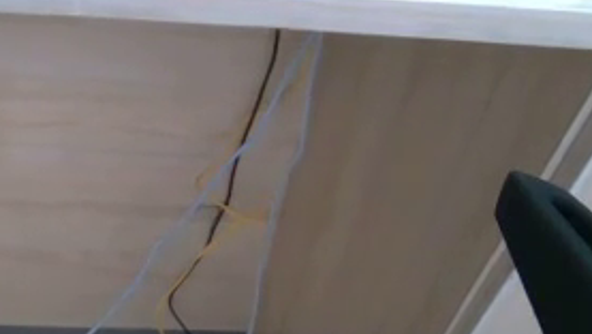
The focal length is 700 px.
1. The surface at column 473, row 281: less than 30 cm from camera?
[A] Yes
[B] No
[B]
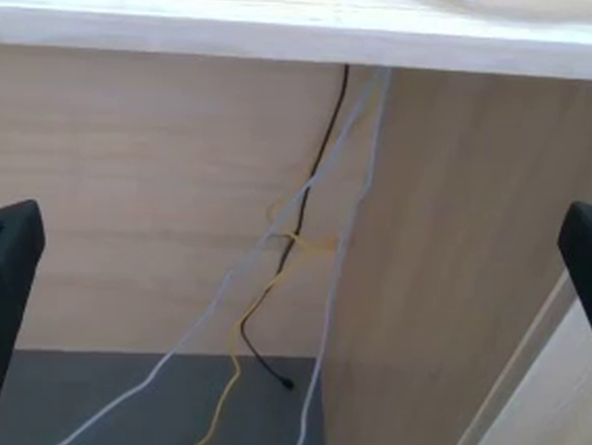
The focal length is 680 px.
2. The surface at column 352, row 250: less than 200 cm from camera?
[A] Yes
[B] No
[A]
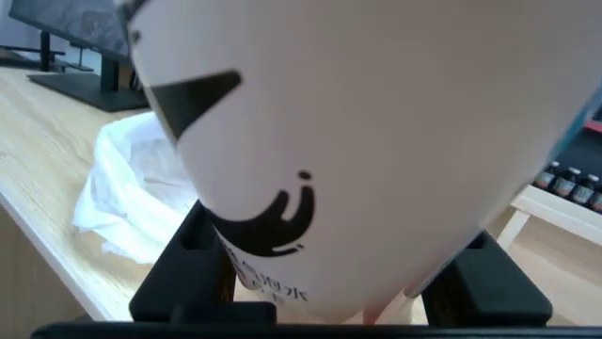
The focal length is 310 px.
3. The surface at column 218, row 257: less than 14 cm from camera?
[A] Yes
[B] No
[A]
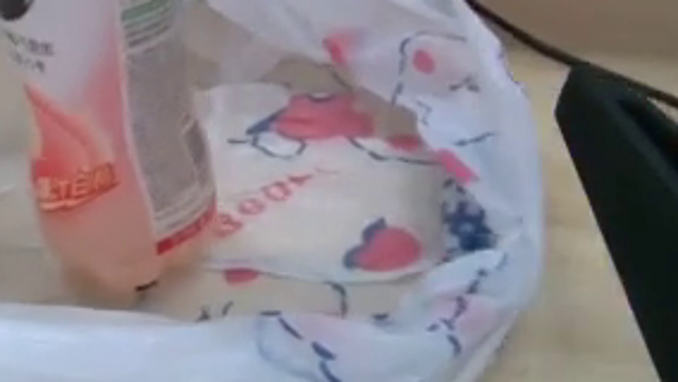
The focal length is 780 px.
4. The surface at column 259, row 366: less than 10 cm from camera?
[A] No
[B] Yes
[A]
